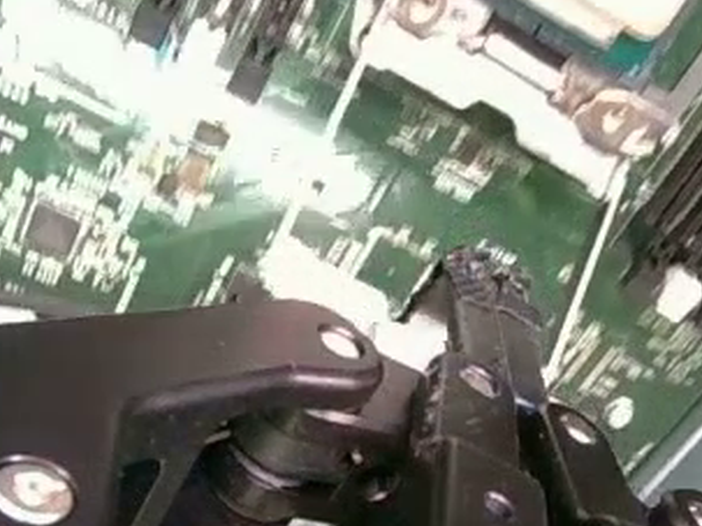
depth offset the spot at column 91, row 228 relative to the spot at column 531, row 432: 9.1 cm.
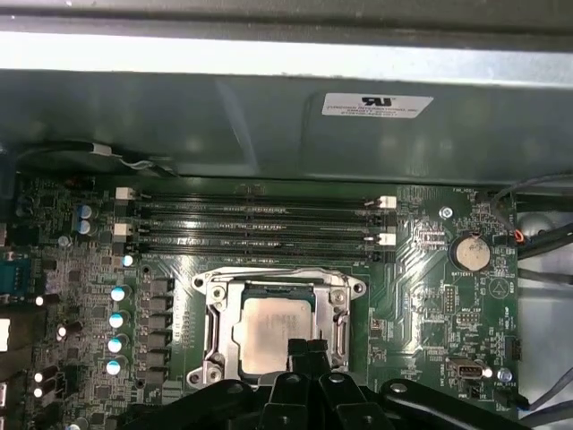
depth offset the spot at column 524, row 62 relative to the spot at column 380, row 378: -14.0 cm.
